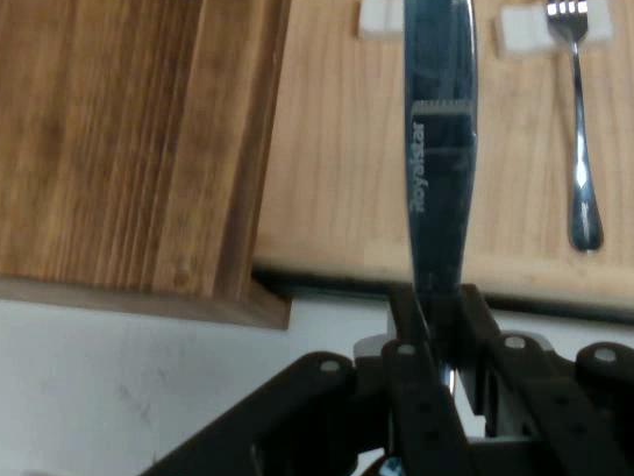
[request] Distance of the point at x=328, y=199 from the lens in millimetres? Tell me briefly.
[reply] Close to 491 millimeters.
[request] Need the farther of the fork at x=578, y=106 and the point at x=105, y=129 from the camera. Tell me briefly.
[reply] the fork
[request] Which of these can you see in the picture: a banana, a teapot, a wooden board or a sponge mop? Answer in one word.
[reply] board
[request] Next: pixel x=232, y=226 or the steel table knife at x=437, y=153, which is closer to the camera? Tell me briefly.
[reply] Closer: the steel table knife at x=437, y=153
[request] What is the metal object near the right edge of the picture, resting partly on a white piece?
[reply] a fork
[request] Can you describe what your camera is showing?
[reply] A black gripper holds a shiny metal utensil upright in view over a light wooden surface, with a fork on the right, a darker brown wooden piece on the left and a white surface below.
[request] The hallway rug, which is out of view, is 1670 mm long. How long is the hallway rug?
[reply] 1670 mm
